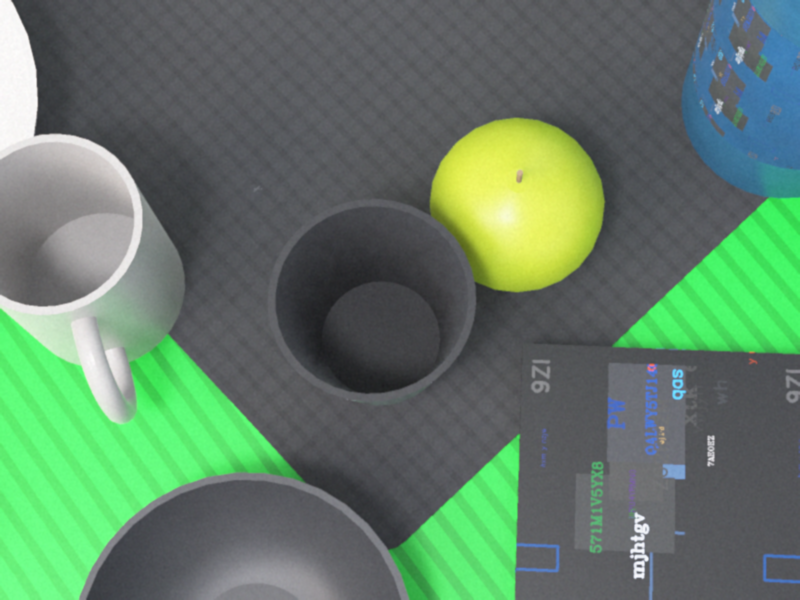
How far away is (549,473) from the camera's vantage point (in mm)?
693

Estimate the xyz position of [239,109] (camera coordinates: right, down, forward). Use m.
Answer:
(-0.073, -0.086, 0.750)

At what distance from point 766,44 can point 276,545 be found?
0.284 metres

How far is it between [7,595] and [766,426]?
0.328 m

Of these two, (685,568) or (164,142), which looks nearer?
(685,568)

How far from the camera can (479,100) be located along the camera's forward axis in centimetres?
74.7

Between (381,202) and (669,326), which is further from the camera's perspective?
(669,326)

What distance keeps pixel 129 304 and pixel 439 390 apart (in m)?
0.142

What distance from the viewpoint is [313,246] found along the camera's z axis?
670 mm

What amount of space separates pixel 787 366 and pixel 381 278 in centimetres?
17.7

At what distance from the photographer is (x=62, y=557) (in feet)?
2.319

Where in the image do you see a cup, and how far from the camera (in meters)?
[372, 301], 0.722 meters

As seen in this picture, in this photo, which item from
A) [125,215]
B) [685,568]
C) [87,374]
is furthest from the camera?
[125,215]

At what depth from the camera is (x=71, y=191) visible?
704 mm

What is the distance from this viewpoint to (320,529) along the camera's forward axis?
2.235 ft

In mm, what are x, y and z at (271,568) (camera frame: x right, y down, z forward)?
(-54, 113, 697)

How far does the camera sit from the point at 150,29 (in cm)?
76.2

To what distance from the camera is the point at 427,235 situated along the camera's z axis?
66.5 cm
